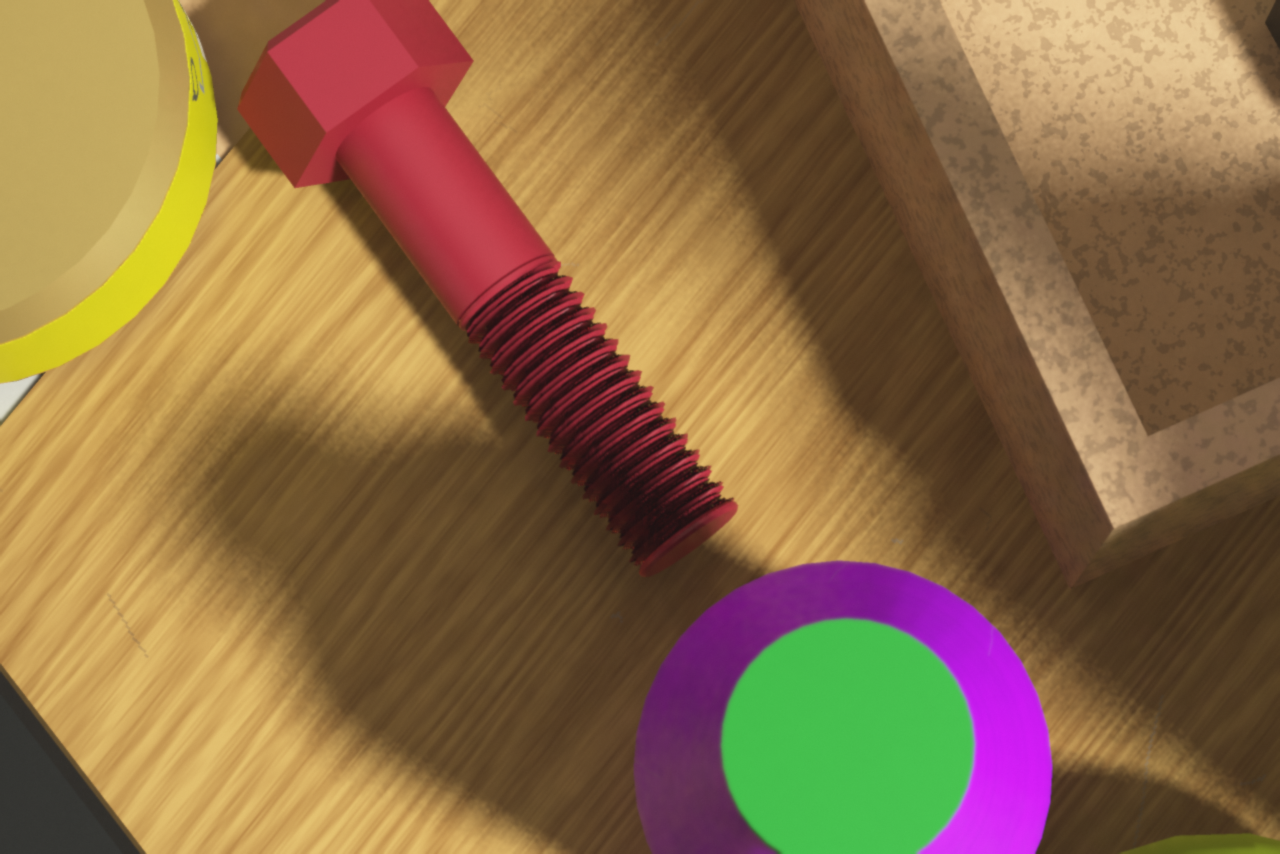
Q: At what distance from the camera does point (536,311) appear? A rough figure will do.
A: 53 cm.
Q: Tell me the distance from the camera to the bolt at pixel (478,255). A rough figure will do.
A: 53 cm.
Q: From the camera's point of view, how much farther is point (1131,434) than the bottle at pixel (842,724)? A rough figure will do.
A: 8 cm.
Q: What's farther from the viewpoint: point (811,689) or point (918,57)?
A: Point (918,57).
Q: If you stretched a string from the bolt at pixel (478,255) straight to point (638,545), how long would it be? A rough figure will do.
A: 5 cm.
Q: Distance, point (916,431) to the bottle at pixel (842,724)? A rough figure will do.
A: 16 cm.
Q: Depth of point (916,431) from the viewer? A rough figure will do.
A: 55 cm.
